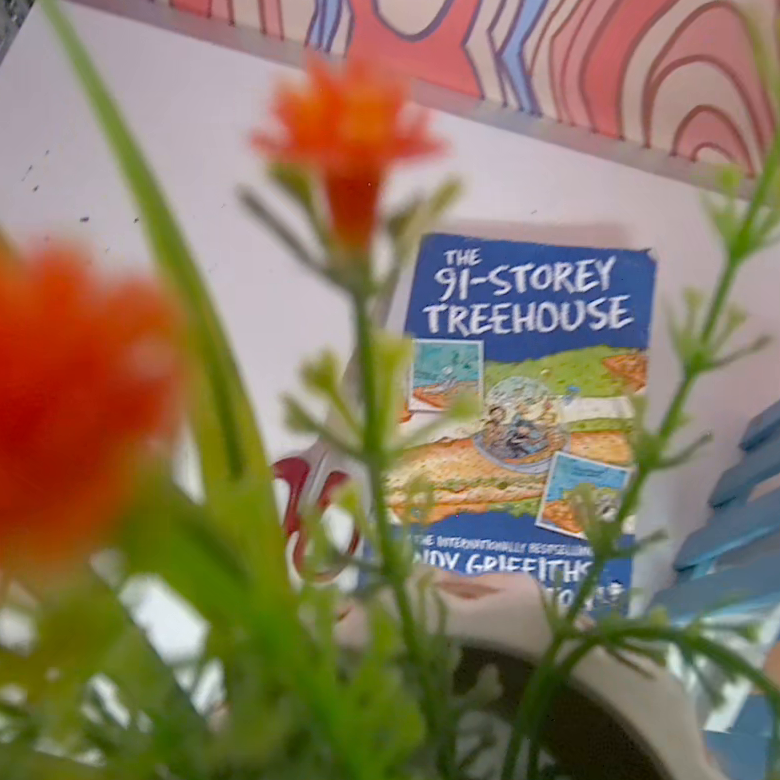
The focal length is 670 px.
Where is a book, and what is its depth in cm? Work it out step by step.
Location: (530, 317)
Edges: (503, 571), (536, 241)
Apparent size = sqrt((536 - 503)^2 + (571 - 241)^2) = 332 px
Real size ≈ 17.4 cm
Depth = focal length * real size / apparent size = 670 * 17.4 / 332 = 35.1 cm
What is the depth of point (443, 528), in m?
0.334
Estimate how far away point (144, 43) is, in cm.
42.9
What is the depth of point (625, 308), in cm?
36.0
